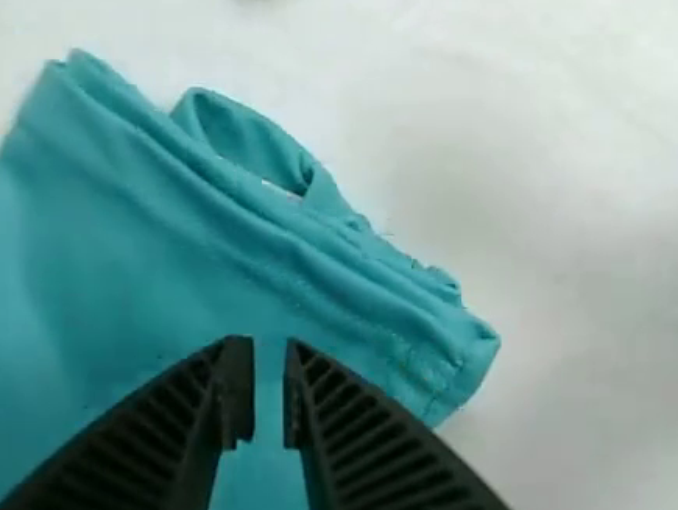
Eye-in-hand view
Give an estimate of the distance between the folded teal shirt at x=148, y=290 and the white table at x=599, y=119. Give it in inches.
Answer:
5.5 inches
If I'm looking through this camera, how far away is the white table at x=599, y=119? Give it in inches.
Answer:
8.3 inches
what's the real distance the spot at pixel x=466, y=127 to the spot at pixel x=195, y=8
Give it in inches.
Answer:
3.5 inches
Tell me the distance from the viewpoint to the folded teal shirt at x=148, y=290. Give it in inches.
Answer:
8.2 inches
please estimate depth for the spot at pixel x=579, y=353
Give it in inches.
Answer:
8.6 inches
